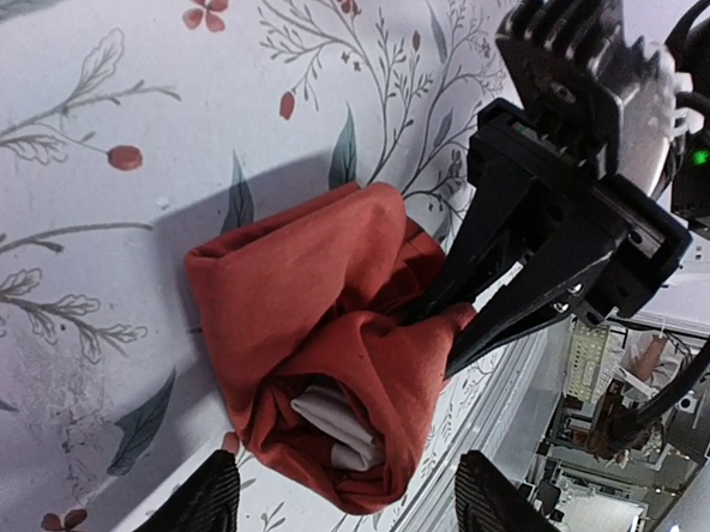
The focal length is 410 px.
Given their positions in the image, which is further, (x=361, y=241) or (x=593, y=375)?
(x=593, y=375)

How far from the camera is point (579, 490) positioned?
2.95m

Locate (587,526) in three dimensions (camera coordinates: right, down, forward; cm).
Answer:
(217.4, 242.3, 285.9)

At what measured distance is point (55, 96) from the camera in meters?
0.06

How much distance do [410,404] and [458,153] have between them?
139 mm

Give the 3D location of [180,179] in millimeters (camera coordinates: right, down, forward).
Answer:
(-40, -20, 86)

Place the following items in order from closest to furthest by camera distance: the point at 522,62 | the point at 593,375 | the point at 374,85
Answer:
the point at 522,62, the point at 374,85, the point at 593,375

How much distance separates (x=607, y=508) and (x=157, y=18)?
4.25 metres

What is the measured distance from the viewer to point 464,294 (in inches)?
5.82

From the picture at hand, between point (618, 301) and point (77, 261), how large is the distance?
0.18 meters

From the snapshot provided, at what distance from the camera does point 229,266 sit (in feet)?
0.27

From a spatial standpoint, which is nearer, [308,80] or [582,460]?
[308,80]

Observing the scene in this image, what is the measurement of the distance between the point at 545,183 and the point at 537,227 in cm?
2.1

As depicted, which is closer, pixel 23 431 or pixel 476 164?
pixel 23 431

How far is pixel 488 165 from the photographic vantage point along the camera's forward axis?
0.470ft

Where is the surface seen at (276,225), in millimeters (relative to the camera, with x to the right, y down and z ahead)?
(-20, -10, 103)

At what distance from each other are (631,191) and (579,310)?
0.06 m

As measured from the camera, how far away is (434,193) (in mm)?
183

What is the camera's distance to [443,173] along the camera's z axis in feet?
0.62

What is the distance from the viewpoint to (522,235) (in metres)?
0.15

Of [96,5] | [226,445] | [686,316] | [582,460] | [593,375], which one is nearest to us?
[96,5]

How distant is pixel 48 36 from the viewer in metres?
0.06
